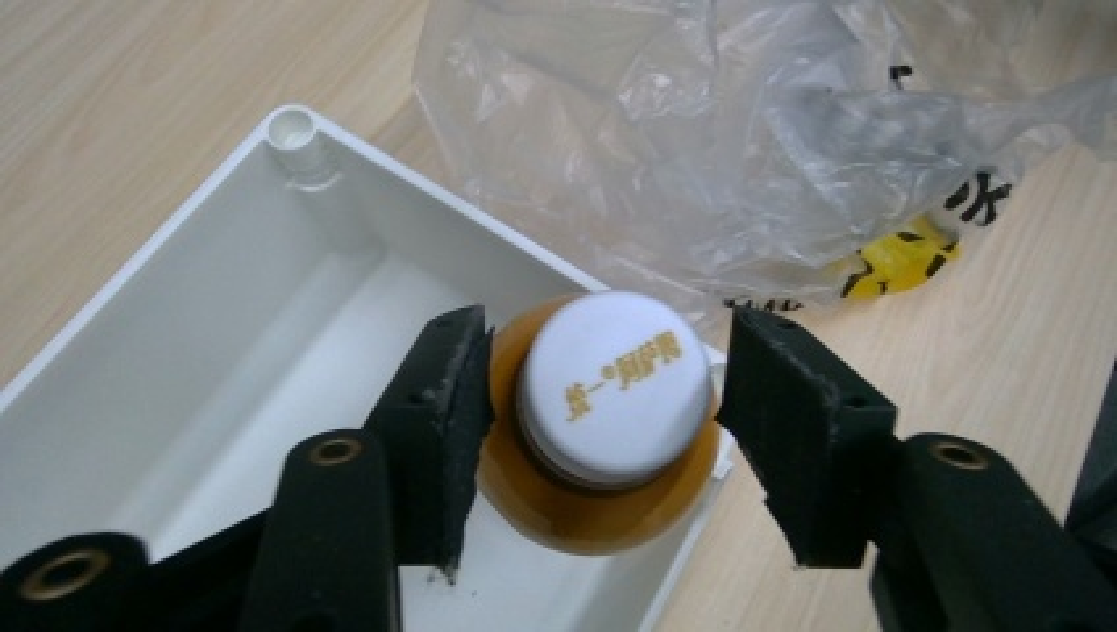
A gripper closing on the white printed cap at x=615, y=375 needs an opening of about 3 centimeters.
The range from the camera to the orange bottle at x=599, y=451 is 8 centimeters.
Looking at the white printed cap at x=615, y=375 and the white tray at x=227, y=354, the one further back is the white tray.
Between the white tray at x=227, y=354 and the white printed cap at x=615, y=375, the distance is 21 centimeters.
